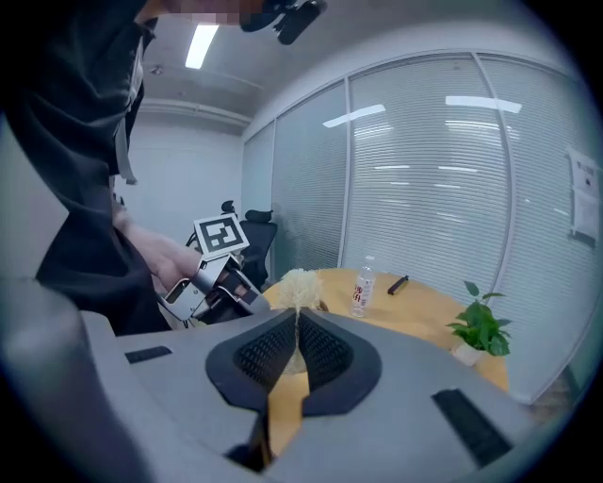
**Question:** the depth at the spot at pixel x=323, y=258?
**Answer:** Approx. 133 cm.

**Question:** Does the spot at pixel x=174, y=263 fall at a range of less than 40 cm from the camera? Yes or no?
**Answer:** Yes.

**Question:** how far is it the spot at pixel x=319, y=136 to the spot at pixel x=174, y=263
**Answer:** Approx. 153 cm.

